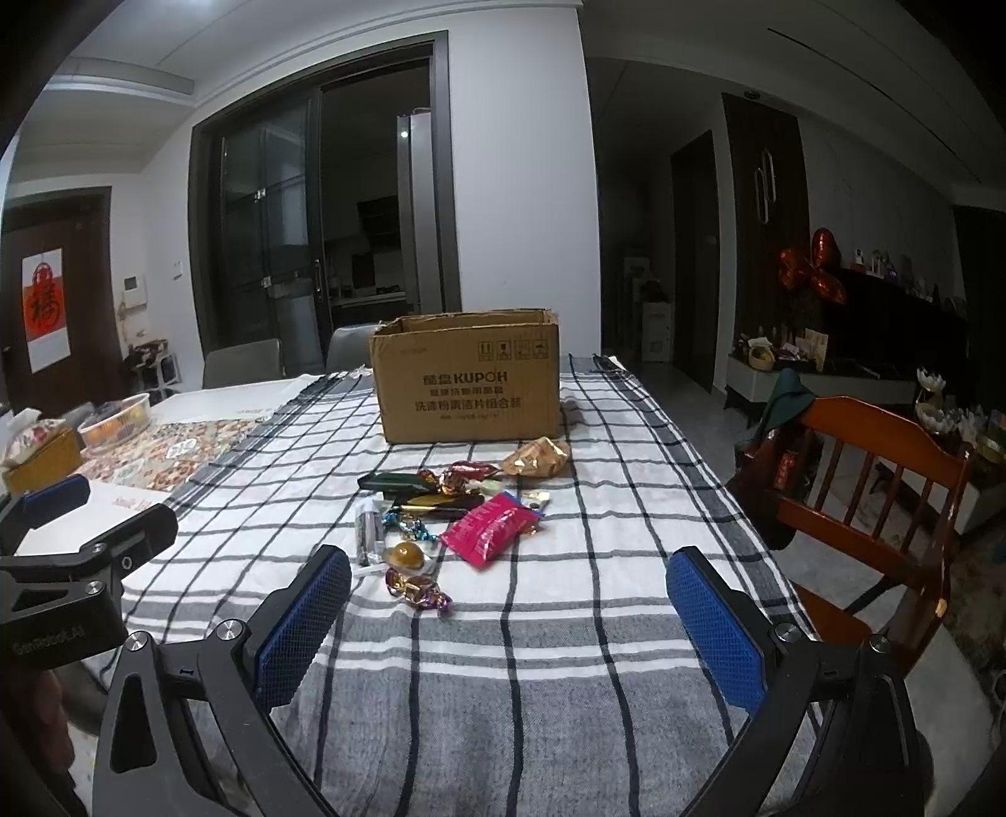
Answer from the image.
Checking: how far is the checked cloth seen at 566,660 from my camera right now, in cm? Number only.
20.9

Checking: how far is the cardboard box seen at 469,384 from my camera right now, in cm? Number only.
46.6

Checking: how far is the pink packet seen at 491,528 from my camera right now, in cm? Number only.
30.4

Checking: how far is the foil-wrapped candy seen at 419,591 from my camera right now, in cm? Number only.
25.0

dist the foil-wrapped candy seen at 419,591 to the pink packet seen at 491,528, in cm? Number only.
8.1

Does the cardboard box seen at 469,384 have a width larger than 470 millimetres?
No.

